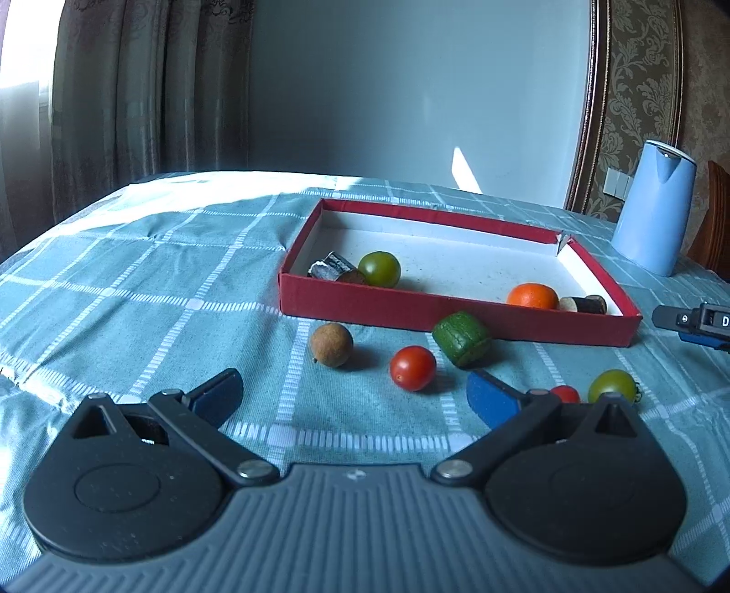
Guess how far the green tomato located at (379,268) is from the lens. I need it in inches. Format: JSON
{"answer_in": 10.2}
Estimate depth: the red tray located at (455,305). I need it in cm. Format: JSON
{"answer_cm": 22.0}
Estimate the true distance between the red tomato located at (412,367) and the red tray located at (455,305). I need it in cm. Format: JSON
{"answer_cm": 6.2}
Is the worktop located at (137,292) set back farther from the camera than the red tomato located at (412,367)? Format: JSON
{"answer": true}
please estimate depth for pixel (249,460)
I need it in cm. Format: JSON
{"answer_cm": 6.4}
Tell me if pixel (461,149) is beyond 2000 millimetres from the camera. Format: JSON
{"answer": false}
